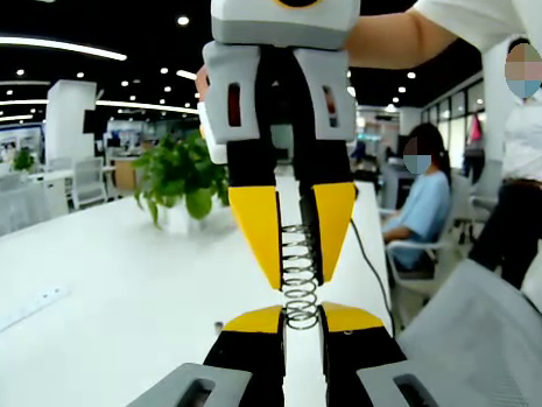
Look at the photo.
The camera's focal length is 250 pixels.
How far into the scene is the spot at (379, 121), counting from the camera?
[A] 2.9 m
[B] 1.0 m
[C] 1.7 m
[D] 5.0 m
[D] 5.0 m
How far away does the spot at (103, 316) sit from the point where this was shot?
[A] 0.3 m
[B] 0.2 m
[A] 0.3 m
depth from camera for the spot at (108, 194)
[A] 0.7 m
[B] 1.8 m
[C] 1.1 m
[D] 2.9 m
[D] 2.9 m
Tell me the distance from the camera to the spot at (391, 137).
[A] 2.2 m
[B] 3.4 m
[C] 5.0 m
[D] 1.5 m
[C] 5.0 m
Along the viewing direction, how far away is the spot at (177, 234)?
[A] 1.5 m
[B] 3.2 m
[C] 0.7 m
[C] 0.7 m
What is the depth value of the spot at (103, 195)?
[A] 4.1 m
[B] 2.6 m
[B] 2.6 m
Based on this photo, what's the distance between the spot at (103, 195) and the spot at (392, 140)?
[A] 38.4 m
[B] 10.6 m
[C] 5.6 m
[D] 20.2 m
[C] 5.6 m
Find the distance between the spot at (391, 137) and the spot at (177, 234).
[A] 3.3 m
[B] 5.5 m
[B] 5.5 m
